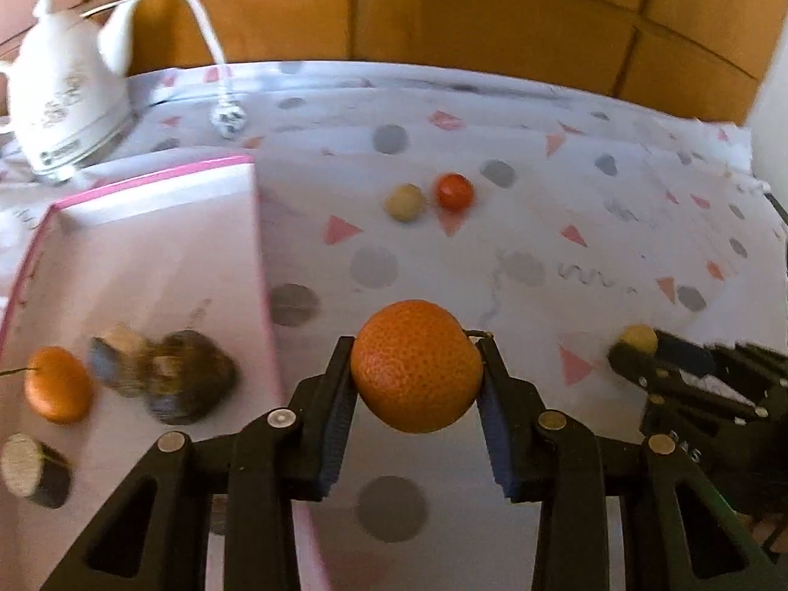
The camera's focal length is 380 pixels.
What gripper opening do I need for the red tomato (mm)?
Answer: 29 mm
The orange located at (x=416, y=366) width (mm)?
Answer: 34 mm
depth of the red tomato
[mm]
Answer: 271 mm
